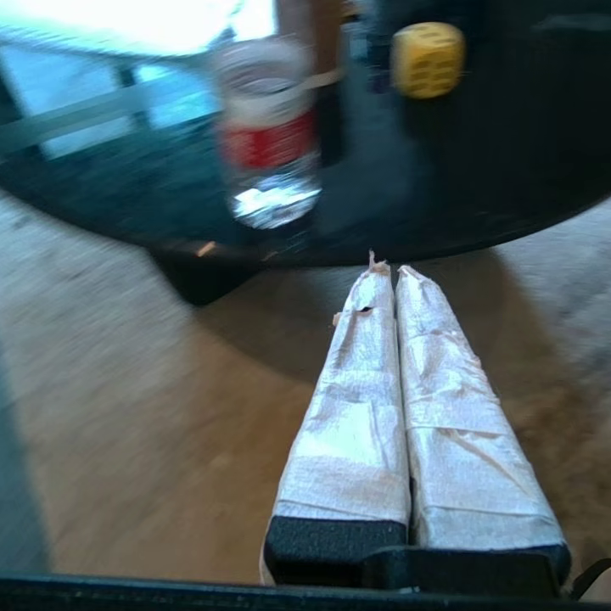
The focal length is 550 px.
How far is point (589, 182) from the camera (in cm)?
46.8
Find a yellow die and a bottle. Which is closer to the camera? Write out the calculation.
Yellow die: pixel (428, 43), depth ≈ 48.5 cm
Bottle: pixel (261, 64), depth ≈ 33.4 cm
Compare the depths: 33.4 < 48.5
Closer: bottle
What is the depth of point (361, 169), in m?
0.47
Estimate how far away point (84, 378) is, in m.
0.85
